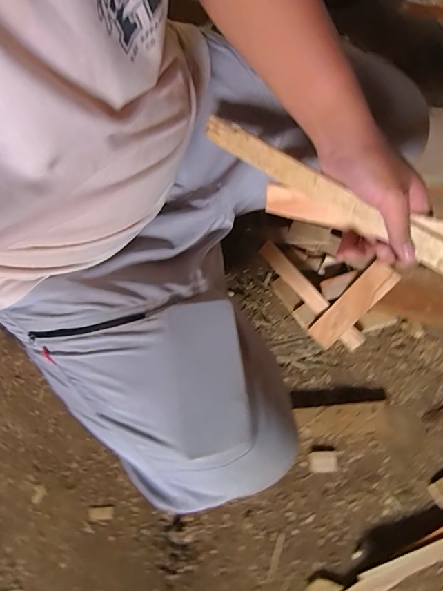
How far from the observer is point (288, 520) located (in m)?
0.693

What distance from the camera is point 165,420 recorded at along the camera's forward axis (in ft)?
1.296

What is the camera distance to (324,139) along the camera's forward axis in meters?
0.376

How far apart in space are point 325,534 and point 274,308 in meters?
0.411

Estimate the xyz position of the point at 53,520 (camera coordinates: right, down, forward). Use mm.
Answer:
(-301, 403, 705)

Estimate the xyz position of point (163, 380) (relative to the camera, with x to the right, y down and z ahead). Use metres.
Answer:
(-0.058, 0.086, 0.399)

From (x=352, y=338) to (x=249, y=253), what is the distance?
0.867ft

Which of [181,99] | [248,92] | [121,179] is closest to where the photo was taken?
[121,179]

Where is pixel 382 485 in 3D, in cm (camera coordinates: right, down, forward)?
(28.9, 34.2, 70.7)

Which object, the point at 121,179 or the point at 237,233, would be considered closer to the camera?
the point at 121,179

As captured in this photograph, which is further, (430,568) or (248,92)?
(430,568)

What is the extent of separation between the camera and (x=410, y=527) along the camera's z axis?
0.682m

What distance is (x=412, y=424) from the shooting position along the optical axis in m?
0.731

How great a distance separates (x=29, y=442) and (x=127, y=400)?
0.461m

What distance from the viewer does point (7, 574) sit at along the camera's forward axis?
68.3 cm

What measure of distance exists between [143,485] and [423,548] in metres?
0.516

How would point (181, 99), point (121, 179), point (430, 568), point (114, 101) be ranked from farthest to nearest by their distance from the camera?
point (430, 568) → point (181, 99) → point (121, 179) → point (114, 101)

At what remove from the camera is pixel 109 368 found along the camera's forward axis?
406 millimetres

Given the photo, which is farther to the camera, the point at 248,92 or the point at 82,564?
the point at 82,564

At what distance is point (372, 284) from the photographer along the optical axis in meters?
0.715

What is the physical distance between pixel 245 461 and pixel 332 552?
394mm

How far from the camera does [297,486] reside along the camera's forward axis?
0.711 metres

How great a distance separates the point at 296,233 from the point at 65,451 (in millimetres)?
612
